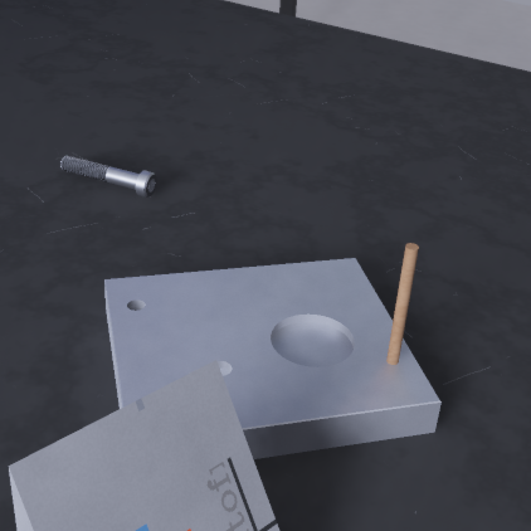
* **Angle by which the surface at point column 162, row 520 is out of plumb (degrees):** 36°
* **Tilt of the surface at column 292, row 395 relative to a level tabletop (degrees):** 0°
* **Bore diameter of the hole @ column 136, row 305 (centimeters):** 0.8 centimeters
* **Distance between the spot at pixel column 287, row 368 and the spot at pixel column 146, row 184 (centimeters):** 18.6 centimeters
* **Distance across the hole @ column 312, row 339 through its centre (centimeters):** 3.8 centimeters
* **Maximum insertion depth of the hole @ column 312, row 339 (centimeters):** 0.4 centimeters
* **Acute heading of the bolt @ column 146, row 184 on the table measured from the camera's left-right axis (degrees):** 23°
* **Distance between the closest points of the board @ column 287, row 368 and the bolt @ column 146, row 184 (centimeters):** 10.3 centimeters
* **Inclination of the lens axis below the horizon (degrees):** 33°
